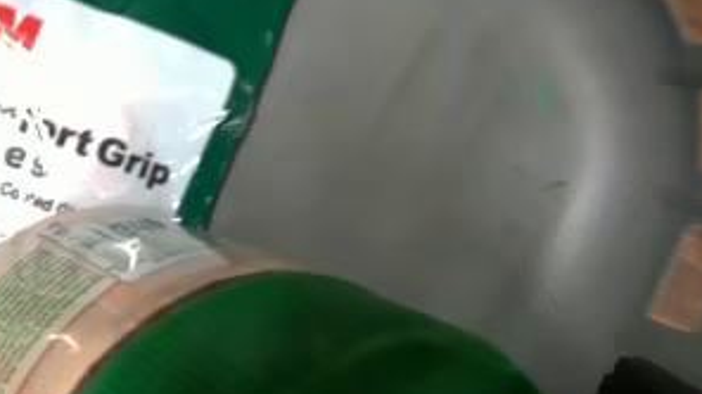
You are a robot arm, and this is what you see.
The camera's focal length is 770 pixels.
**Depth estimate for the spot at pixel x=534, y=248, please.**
17.4 cm

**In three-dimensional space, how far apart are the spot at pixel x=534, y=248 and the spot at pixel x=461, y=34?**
4.8 cm

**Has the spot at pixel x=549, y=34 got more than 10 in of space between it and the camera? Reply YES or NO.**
NO

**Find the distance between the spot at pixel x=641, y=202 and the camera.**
17.0 cm

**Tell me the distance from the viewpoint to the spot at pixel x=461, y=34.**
16.7 cm

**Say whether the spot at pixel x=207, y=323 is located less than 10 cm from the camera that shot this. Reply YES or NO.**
YES

